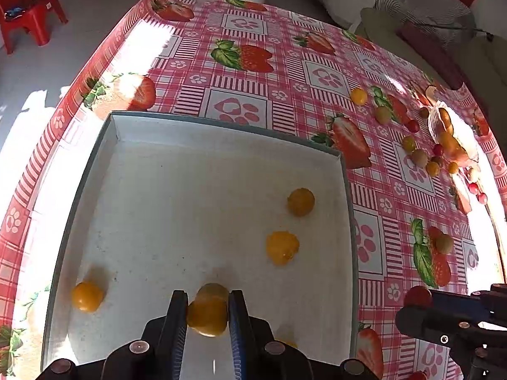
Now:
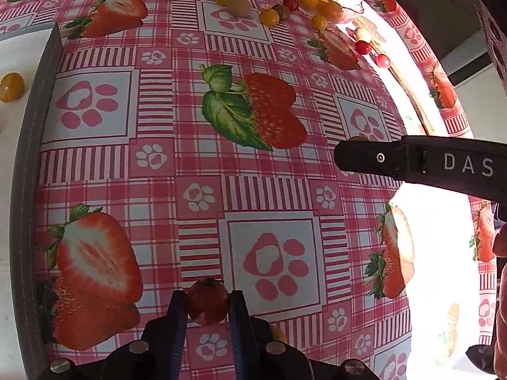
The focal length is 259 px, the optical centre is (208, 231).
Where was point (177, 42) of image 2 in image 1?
[395, 192]
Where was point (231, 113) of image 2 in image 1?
[424, 261]
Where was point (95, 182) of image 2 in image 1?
[368, 307]
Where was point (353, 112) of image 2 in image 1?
[468, 252]
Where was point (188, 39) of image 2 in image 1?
[399, 190]
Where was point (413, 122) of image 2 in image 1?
[494, 249]
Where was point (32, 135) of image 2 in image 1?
[344, 268]
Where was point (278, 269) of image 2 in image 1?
[432, 361]
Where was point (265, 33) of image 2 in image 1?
[431, 185]
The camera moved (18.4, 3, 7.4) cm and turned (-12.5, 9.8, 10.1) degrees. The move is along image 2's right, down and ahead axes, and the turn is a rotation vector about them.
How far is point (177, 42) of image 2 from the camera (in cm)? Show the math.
In image 1: (395, 192)
Lens distortion: too large to triangulate
Depth by eye ≈ 17.8 cm
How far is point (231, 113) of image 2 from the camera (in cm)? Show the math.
In image 1: (424, 261)
Lens distortion: too large to triangulate
Depth by eye ≈ 17.6 cm
